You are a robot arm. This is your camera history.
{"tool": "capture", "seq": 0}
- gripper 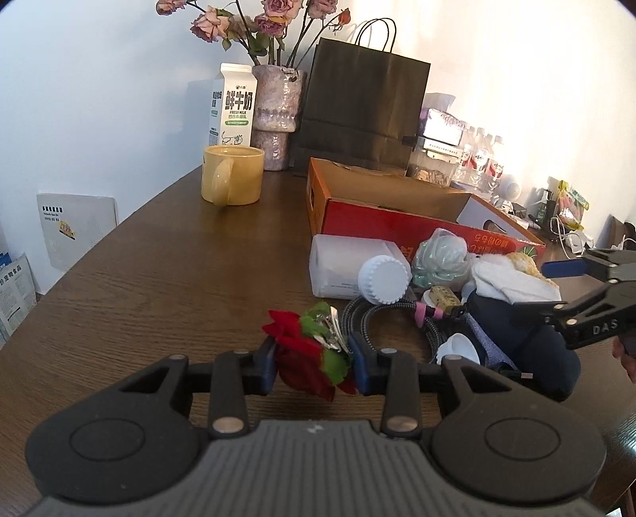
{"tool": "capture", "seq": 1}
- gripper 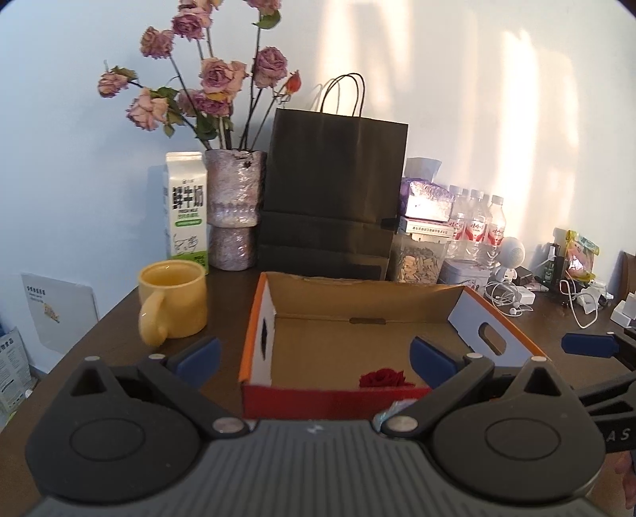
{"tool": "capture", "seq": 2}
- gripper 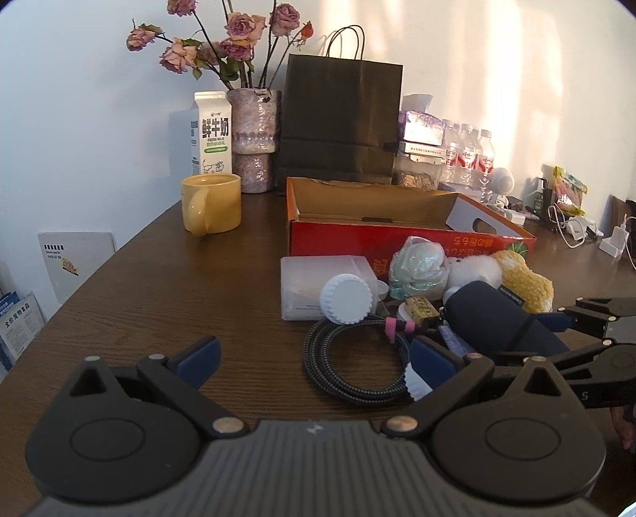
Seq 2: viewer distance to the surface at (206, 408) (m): 0.064
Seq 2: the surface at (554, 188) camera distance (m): 0.721
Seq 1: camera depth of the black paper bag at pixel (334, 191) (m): 0.541
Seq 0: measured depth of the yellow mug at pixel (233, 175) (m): 0.391
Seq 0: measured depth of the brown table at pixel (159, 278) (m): 0.247
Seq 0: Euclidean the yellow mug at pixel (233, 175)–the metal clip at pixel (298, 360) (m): 0.329
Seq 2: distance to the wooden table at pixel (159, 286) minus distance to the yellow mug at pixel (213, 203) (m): -0.110
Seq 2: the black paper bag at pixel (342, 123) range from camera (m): 0.591
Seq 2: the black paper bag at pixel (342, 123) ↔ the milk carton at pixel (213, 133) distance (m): 0.274
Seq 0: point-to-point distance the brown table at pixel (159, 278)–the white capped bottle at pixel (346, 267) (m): 0.170
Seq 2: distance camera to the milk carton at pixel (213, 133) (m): 0.534
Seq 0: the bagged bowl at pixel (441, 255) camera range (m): 0.275
